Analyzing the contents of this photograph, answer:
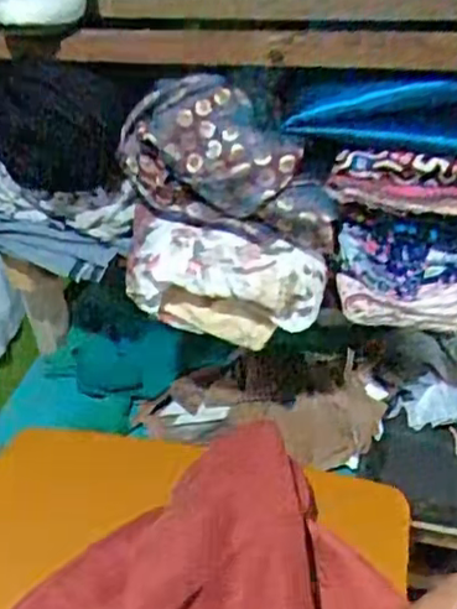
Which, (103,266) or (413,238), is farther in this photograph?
(103,266)

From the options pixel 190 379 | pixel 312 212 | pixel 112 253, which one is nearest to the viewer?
pixel 312 212

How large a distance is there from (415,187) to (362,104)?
9.4 centimetres

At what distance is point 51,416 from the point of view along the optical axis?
3.546 ft

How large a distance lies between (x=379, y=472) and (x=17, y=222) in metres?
0.54

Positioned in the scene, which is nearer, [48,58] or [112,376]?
[48,58]

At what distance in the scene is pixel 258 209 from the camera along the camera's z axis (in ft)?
2.49

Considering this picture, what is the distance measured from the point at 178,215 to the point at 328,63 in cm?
20.4

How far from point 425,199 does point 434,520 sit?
0.38 m

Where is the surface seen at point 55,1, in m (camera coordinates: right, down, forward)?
(-0.175, -0.301, 0.775)

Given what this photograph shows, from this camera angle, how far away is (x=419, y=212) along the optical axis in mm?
762

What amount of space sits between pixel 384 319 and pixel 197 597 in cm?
36.7

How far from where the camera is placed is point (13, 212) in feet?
2.98

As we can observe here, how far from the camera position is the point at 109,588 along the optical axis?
0.66 m

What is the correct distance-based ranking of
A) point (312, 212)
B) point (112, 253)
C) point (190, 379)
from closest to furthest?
point (312, 212), point (112, 253), point (190, 379)

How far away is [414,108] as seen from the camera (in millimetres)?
744

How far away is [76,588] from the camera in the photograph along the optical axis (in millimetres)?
650

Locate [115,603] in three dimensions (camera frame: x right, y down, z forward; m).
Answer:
(-0.101, 0.269, 0.644)

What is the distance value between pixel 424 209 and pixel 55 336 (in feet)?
2.16

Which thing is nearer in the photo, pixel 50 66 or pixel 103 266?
pixel 50 66

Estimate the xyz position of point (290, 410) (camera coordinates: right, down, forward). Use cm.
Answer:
(8.3, 14.3, 100.8)

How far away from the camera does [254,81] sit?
74.3 cm

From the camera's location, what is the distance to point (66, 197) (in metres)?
0.87
